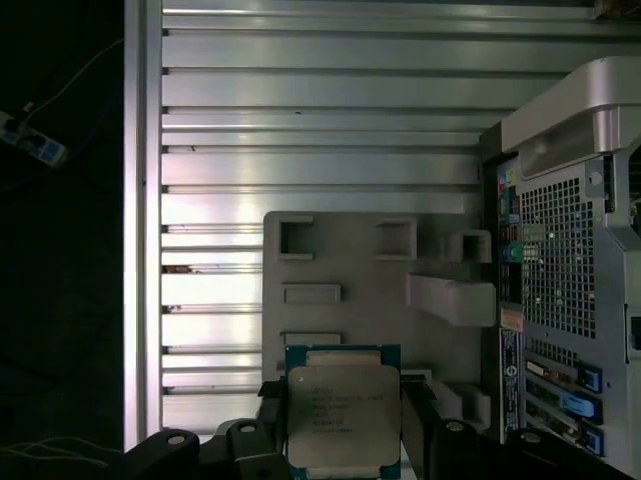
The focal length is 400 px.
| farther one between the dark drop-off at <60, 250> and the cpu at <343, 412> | the dark drop-off |
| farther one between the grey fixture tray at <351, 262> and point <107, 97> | point <107, 97> |
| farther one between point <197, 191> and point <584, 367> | point <197, 191> |
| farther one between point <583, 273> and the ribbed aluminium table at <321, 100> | the ribbed aluminium table at <321, 100> |
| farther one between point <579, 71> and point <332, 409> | point <579, 71> |
